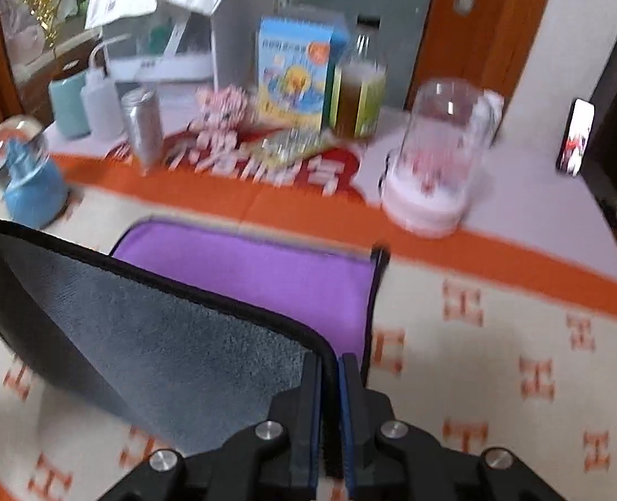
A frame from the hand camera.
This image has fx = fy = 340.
Question: Find the distance between the point at [76, 294] and the camera.
Answer: ~0.171 m.

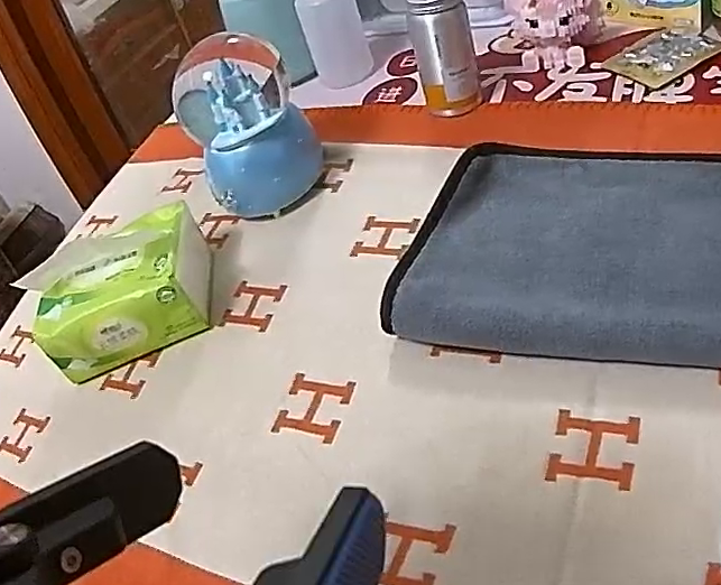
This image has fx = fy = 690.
Question: Find the distance between the point at [368, 457] and the camera.
Answer: ~0.384 m.

